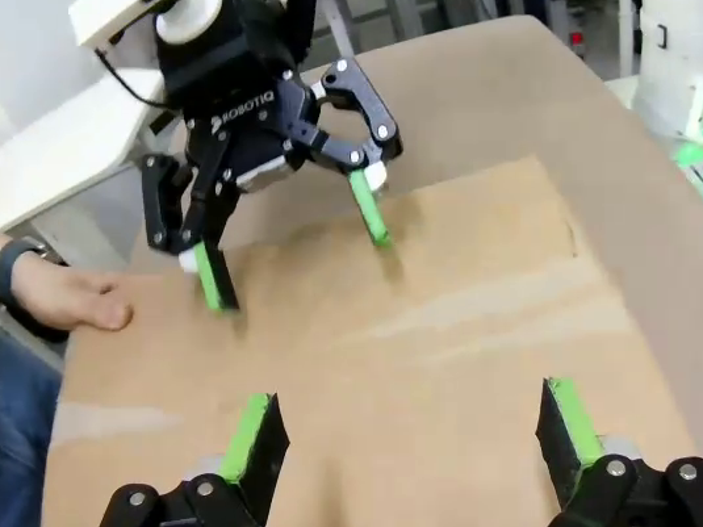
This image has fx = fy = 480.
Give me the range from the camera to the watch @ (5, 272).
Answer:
12.7 in or so.
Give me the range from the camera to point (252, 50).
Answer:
8.6 in or so.
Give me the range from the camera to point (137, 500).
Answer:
4.0 in or so.
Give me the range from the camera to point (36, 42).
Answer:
54.1 in or so.
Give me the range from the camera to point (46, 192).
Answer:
31.4 in or so.
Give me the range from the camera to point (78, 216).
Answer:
60.7 in or so.
